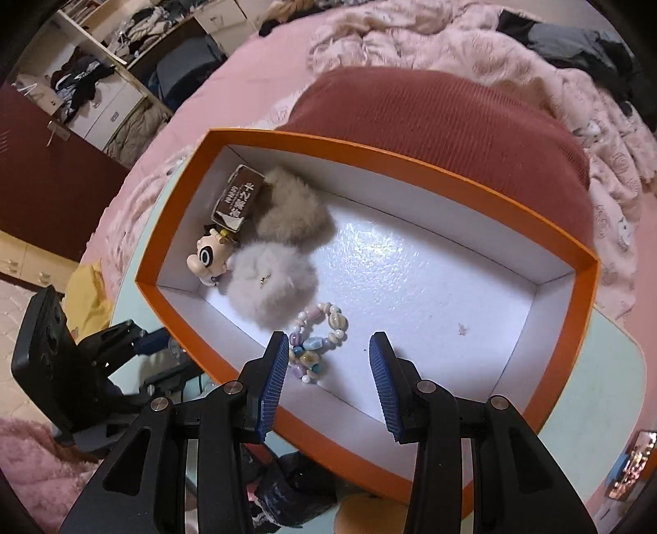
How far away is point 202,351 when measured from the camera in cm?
12.7

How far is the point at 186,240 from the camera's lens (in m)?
0.176

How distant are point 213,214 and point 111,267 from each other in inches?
26.90

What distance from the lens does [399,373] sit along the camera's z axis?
0.271 ft

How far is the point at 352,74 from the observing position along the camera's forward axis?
8.02 inches

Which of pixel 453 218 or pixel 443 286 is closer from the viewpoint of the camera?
pixel 453 218

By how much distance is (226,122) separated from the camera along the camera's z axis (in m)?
0.545

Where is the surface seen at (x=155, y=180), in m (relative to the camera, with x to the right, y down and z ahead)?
(-0.450, -0.248, 0.516)

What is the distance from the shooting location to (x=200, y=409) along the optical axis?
66 millimetres

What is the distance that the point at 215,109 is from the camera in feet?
1.949

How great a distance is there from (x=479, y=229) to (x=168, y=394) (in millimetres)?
240

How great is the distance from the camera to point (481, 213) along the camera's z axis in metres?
0.103

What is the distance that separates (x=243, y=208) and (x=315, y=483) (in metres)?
0.195

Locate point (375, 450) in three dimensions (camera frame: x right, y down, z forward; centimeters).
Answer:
(2.4, 8.7, 10.1)

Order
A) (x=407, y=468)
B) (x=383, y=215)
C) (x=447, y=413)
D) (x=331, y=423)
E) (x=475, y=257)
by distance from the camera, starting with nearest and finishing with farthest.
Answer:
(x=447, y=413)
(x=407, y=468)
(x=331, y=423)
(x=475, y=257)
(x=383, y=215)

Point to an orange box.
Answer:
(583, 288)

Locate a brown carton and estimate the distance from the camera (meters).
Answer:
[238,201], 0.154 meters

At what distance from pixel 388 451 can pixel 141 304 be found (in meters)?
0.304

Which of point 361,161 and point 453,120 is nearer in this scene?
point 361,161

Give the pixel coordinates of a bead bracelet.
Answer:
[318,341]
